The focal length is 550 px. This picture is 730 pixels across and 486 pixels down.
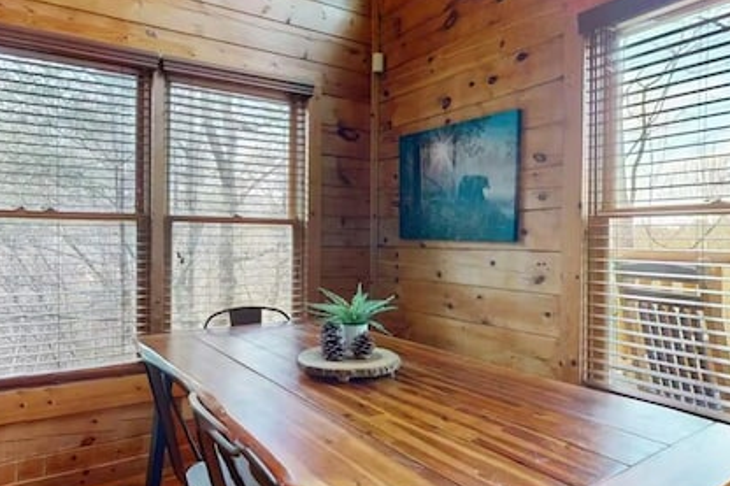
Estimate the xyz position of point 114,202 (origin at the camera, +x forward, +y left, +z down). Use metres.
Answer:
(2.87, 1.21, -0.20)

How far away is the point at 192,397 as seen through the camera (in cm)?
140

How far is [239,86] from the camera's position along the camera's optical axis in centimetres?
315

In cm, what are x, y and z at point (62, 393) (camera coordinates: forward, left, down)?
(272, 137, 69)

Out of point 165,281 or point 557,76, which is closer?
point 557,76

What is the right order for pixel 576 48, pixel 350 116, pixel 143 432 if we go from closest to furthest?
pixel 576 48
pixel 143 432
pixel 350 116

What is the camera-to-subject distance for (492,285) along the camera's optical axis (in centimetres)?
269

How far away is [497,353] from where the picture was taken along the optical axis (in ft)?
8.71

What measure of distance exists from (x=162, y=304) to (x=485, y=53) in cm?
207

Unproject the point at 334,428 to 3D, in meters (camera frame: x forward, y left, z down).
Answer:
(1.33, 0.07, 0.44)

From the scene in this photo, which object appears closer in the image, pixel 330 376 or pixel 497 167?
pixel 330 376

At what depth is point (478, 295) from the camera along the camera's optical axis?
2.78 metres

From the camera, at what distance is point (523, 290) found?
2.52 meters

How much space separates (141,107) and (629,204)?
7.77 ft

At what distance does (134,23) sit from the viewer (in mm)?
2855

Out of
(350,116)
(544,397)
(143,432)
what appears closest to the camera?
(544,397)

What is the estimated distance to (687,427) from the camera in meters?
1.25

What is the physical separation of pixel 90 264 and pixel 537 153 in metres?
2.18

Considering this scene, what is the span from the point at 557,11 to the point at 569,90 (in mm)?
380

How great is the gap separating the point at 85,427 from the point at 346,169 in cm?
193

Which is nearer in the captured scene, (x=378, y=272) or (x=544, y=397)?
(x=544, y=397)

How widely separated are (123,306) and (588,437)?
238cm

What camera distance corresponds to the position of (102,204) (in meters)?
2.84
